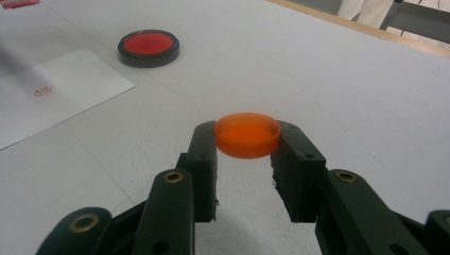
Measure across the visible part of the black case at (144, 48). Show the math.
Physical size ≈ 6.7 cm
Edge pixels: (118, 48), (178, 48)
Apparent size = 178 - 118 = 60 px
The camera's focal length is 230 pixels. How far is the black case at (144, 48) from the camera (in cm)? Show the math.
Depth = focal length × physical size / apparent size = 230 × 6.7 / 60 = 25.7 cm
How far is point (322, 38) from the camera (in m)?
0.326
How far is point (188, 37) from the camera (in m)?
0.305
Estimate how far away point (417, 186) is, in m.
0.164
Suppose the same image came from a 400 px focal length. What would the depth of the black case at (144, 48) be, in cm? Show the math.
Depth = focal length × physical size / apparent size = 400 × 6.7 / 60 = 44.7 cm
